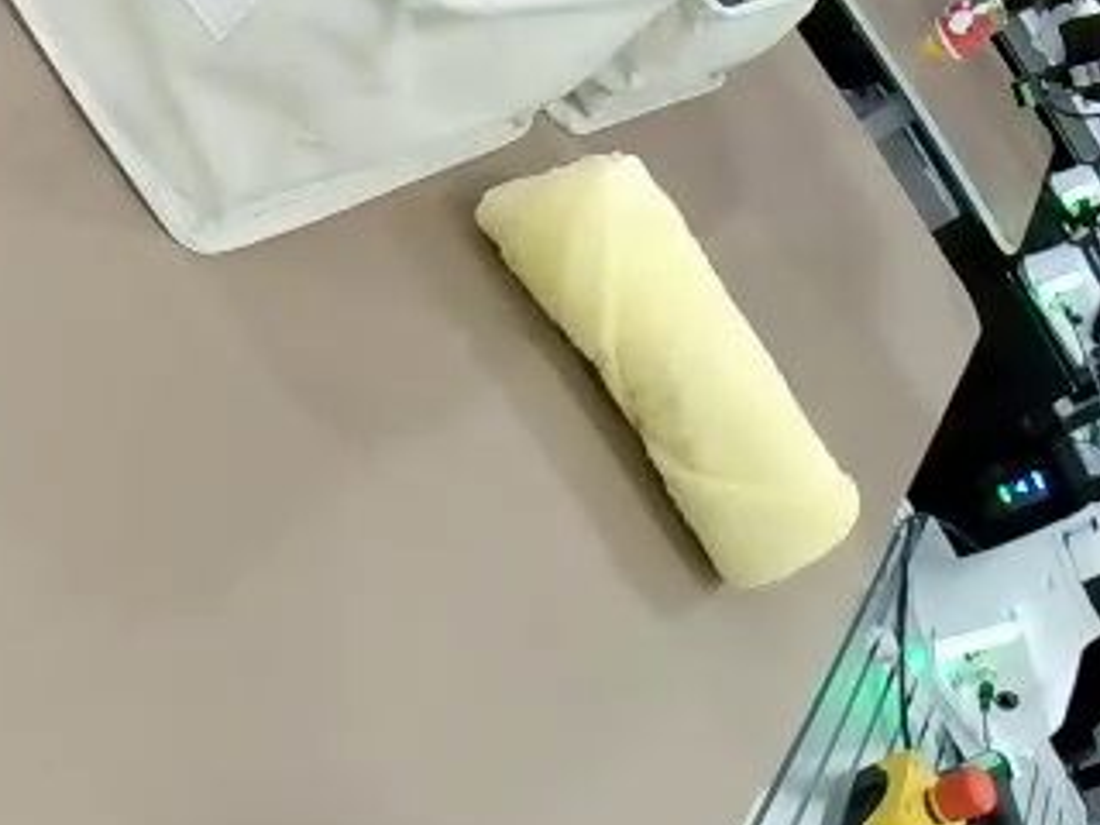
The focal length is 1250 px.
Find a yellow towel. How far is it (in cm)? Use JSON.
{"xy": [668, 362], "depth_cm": 55.1}
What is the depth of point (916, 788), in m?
0.881
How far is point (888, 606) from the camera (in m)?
1.083
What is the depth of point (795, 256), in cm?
85.1
